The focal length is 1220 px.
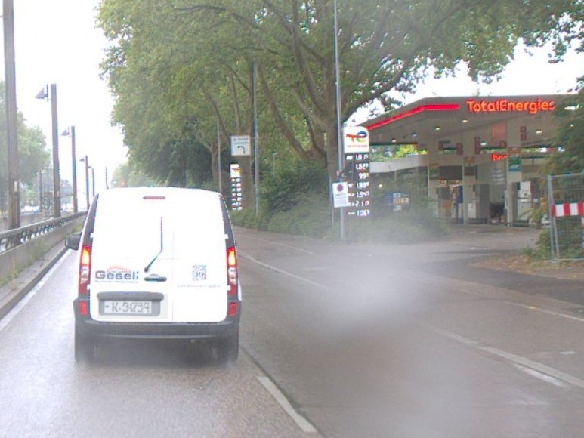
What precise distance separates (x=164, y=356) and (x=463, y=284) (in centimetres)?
1296

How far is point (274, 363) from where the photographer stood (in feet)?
43.0

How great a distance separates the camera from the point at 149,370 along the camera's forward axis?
473 inches

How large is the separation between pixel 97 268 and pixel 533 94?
154 ft

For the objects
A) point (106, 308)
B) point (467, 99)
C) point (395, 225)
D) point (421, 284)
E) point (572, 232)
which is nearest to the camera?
point (106, 308)

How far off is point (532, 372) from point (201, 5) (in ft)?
150

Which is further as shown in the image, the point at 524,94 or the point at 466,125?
the point at 466,125

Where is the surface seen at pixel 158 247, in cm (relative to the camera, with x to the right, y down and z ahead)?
(-131, 27, 1188)

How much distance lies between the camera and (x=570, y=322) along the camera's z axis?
16905 millimetres

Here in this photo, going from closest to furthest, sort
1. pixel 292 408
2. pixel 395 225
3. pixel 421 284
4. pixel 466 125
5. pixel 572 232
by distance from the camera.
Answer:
pixel 292 408 < pixel 421 284 < pixel 572 232 < pixel 395 225 < pixel 466 125

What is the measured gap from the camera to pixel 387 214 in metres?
50.8

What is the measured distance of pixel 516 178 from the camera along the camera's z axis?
60.4 metres

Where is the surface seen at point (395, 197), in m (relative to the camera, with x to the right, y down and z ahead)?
(4.07, -0.81, 49.10)

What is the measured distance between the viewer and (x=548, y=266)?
28.3m

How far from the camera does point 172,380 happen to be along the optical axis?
38.1 feet

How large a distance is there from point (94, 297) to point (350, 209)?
3738 cm

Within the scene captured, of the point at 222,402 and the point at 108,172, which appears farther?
the point at 108,172

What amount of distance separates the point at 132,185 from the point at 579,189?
19.6 m

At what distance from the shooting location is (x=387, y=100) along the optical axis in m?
53.4

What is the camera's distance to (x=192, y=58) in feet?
232

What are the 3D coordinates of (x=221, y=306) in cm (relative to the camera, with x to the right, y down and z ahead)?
(-69, 82, 1200)

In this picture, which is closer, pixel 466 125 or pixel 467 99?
pixel 467 99

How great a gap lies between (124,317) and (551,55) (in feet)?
129
